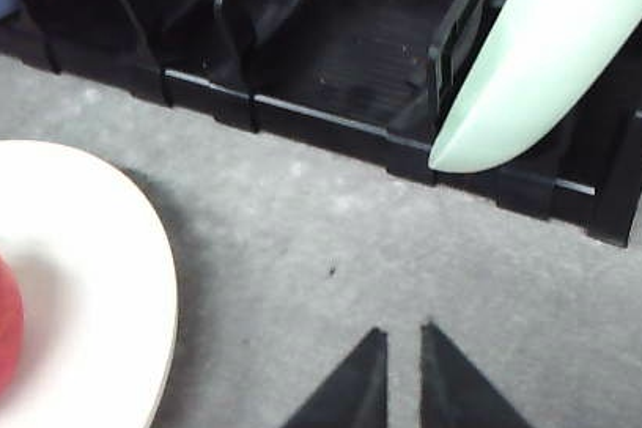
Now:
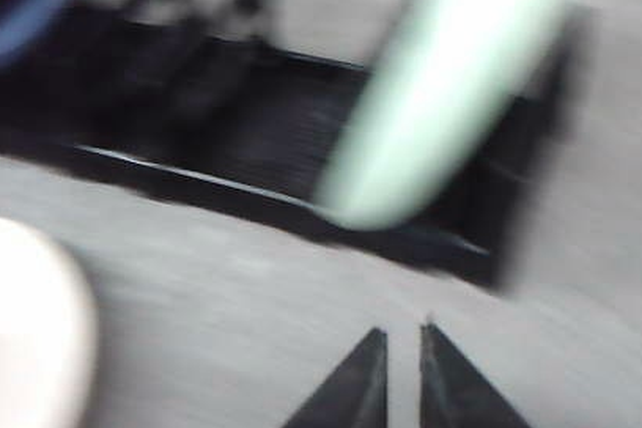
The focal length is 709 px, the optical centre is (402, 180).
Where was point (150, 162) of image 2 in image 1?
[221, 86]
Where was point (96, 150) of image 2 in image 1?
[161, 71]
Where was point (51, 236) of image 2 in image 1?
[122, 166]
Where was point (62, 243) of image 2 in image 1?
[133, 173]
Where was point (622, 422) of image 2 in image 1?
out of view
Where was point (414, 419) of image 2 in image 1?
[521, 377]
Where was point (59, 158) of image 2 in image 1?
[123, 79]
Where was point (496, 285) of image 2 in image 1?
[609, 229]
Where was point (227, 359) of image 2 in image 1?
[315, 305]
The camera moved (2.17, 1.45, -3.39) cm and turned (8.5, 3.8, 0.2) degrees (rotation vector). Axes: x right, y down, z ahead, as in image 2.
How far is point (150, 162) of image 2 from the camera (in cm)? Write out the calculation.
Match in image 1: (221, 86)
Lens distortion: small
Corrected for the turn = (221, 86) rotated by (-8.5, -3.8, -0.2) degrees = (172, 192)
Disparity in y = 192 - 162 = 30 px
Pixels from centre = 192 - 180 = 12 px
Depth = (focal length * move down - pixels from centre * move ahead) / disparity = (709 * 1.45 - 12 * (-3.39)) / 30 = (1028.05 - (-40.68)) / 30 = 1068.73 / 30 = 35.6 cm
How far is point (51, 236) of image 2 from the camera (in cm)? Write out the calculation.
Match in image 1: (122, 166)
Lens distortion: small
Corrected for the turn = (122, 166) rotated by (-8.5, -3.8, -0.2) degrees = (64, 274)
Disparity in y = 274 - 236 = 38 px
Pixels from centre = 274 - 180 = 94 px
Depth = (focal length * move down - pixels from centre * move ahead) / disparity = (709 * 1.45 - 94 * (-3.39)) / 38 = (1028.05 - (-318.66)) / 38 = 1346.71 / 38 = 35.4 cm
